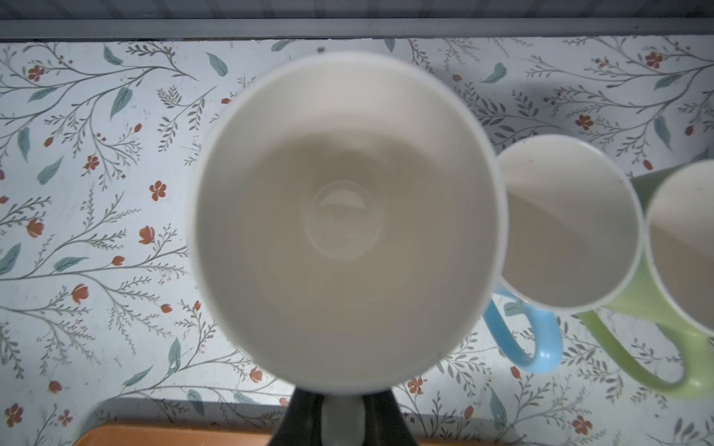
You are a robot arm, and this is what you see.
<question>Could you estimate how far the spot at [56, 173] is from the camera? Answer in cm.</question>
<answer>I'd say 23.8 centimetres.</answer>
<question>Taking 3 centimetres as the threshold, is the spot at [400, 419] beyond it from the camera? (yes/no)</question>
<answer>Yes.</answer>
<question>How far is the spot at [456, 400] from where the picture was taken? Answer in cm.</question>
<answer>Roughly 21.0 centimetres.</answer>
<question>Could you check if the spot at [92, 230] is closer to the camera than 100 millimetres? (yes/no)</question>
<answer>No.</answer>
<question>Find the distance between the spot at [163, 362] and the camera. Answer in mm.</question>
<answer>217 millimetres.</answer>
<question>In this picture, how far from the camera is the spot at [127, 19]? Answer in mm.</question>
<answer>Maybe 274 millimetres.</answer>
